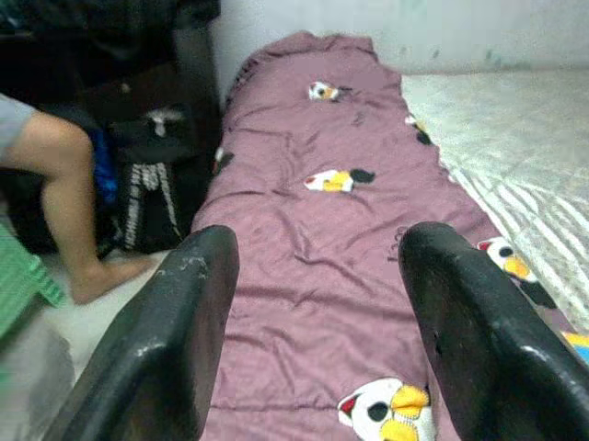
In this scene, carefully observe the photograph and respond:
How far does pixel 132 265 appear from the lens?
1.049 meters

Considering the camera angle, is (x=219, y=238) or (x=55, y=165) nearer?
(x=219, y=238)

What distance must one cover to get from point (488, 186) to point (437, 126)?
0.292 metres

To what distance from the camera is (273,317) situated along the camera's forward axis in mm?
465

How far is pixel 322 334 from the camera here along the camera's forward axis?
1.439 ft

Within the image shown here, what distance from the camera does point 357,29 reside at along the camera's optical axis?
4.103ft

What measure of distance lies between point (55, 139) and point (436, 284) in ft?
3.154

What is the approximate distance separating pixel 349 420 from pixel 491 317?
0.348 meters

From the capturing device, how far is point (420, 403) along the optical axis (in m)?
0.368

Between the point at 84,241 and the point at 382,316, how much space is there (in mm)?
800

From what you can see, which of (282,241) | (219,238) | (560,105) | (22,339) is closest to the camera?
(219,238)

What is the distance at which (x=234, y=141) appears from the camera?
0.899m

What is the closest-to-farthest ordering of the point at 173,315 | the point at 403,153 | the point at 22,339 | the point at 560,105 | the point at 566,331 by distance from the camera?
the point at 173,315 < the point at 566,331 < the point at 403,153 < the point at 22,339 < the point at 560,105

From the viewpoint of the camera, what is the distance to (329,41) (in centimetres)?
122.4

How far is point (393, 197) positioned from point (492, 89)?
0.777 m

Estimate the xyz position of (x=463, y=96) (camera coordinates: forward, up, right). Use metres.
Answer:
(1.126, 0.375, 0.497)

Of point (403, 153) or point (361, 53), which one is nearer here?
point (403, 153)

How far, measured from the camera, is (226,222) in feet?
2.117

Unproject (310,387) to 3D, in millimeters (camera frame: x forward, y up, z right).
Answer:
(391, -172, 13)

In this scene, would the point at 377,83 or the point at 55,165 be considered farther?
the point at 377,83

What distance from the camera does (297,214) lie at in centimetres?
64.2

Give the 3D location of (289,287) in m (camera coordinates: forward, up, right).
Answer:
(0.502, -0.087, -0.011)

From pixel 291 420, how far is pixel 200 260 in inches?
13.70
